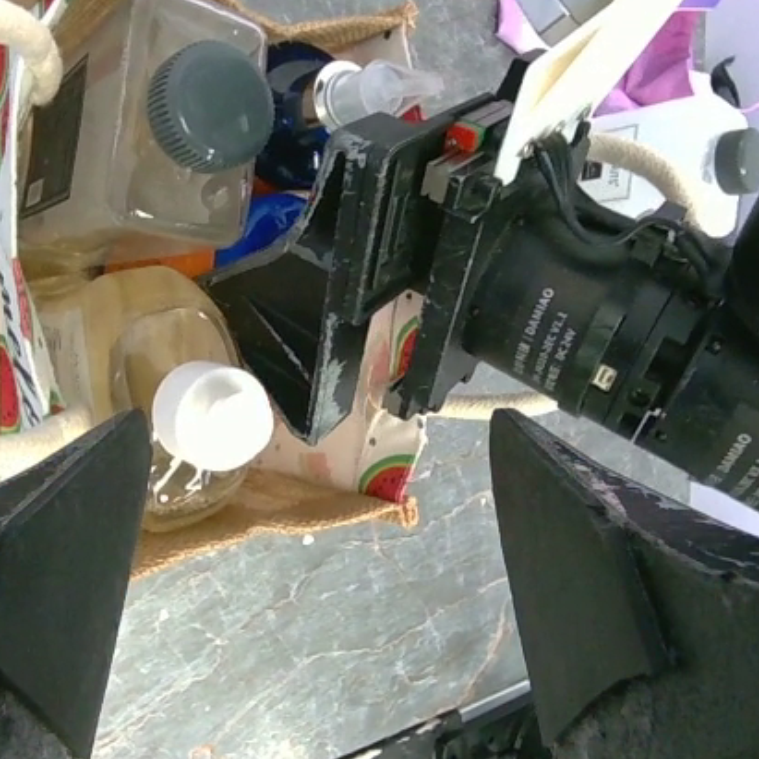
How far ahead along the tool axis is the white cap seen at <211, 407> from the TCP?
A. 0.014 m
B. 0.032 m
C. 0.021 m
B.

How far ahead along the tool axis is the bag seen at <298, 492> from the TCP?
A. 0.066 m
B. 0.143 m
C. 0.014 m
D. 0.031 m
A.

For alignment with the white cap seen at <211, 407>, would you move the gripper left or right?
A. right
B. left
B.

